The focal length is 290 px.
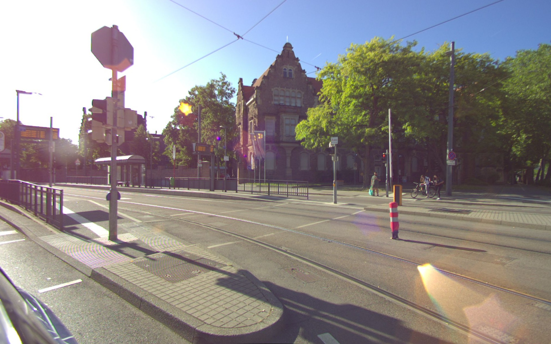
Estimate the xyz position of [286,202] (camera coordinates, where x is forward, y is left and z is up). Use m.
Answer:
(14.27, -0.76, -1.51)

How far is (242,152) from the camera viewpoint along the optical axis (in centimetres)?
4711

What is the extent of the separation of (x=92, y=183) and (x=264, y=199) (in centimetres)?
3237

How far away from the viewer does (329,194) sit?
20.5 meters

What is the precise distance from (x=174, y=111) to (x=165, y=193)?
42924 mm

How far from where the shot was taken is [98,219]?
8567 millimetres

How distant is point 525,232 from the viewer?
700 centimetres

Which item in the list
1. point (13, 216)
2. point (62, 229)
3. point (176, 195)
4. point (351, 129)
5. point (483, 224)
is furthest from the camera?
point (351, 129)

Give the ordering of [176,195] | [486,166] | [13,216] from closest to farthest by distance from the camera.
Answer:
[13,216] < [176,195] < [486,166]

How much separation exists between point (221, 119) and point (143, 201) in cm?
2773

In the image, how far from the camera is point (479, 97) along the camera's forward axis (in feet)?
80.7

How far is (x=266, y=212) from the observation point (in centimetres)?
1062

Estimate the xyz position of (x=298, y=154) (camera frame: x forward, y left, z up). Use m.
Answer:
(43.38, -4.16, 2.49)

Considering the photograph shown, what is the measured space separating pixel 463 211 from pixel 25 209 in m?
15.0

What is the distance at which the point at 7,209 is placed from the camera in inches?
433

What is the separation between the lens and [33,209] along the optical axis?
32.8 ft

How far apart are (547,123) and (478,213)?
29037 mm

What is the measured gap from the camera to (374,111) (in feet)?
80.9

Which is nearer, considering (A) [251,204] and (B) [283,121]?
(A) [251,204]

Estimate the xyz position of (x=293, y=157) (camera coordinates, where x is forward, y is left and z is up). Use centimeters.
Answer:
(4306, -333, 195)

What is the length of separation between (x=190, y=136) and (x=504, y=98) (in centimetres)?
5124

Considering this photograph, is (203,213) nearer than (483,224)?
No

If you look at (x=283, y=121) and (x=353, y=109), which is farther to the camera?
(x=283, y=121)
